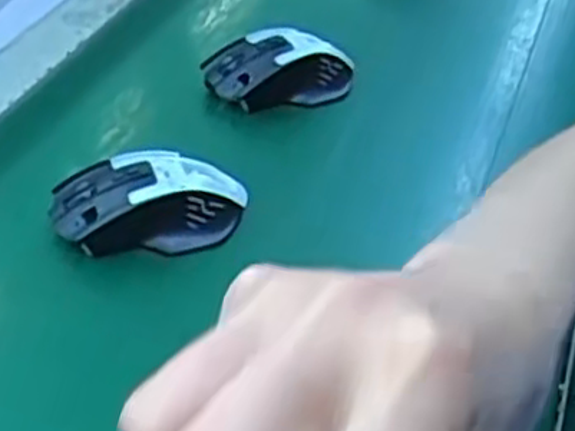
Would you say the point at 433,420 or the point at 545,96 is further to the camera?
the point at 545,96

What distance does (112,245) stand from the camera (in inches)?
21.15

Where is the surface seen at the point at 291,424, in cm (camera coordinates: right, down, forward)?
(0.1, 3.8, 17.1)

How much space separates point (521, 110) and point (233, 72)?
0.844 ft

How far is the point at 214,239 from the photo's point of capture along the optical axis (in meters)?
0.558

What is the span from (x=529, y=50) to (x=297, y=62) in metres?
0.228

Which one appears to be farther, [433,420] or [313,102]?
[313,102]

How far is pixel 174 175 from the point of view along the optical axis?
0.554 m

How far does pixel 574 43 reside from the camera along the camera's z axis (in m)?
0.785

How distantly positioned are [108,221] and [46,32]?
0.992 feet

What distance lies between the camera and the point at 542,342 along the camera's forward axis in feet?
0.722

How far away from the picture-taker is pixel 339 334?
0.179 meters

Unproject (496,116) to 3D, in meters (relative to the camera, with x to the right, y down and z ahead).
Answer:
(0.173, -0.081, 0.773)

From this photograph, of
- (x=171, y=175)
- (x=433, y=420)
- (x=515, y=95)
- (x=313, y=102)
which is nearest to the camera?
(x=433, y=420)

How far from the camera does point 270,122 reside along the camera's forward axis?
66.9cm

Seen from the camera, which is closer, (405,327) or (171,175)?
(405,327)

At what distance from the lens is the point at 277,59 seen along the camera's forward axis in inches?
26.18

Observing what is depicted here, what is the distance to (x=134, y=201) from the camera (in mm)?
533

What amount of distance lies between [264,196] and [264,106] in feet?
0.210

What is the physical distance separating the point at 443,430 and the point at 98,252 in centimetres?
39.0

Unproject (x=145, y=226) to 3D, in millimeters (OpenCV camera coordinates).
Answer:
(-81, 7, 537)

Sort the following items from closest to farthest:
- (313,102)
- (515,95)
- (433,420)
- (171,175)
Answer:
(433,420)
(171,175)
(313,102)
(515,95)

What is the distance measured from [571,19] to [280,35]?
26.1 centimetres
